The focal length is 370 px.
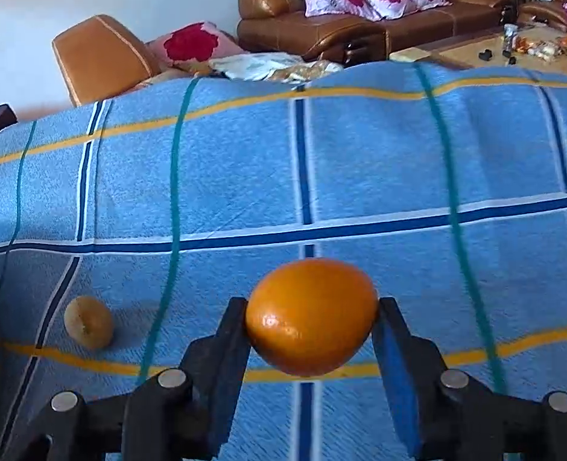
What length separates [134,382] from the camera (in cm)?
15.5

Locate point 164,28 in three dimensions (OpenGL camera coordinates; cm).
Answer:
(-79.0, 128.4, -204.2)

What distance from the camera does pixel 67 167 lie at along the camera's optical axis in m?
0.237

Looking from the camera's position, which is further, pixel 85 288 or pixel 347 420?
pixel 85 288

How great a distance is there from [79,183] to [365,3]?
2.237 metres

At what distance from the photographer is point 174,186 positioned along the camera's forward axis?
21.5 cm

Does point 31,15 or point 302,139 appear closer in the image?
point 302,139

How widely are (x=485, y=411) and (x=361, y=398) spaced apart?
7.8 cm

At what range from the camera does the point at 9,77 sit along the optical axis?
1656 mm

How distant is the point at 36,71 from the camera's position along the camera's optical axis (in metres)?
1.742

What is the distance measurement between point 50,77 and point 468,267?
2448 mm

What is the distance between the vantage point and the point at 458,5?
220.4 centimetres

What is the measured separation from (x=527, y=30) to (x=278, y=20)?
1.447 m

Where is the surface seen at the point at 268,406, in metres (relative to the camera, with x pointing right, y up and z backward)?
(-0.007, -0.072, -0.139)

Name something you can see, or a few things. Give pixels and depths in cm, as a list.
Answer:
- blue checked cloth [365, 171]: 19.1 cm
- small yellowish fruit [88, 322]: 16.3 cm
- orange [312, 317]: 9.5 cm

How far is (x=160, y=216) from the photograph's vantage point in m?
0.216

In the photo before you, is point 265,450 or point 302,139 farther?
point 302,139

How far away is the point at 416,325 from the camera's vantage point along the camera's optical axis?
15.2cm
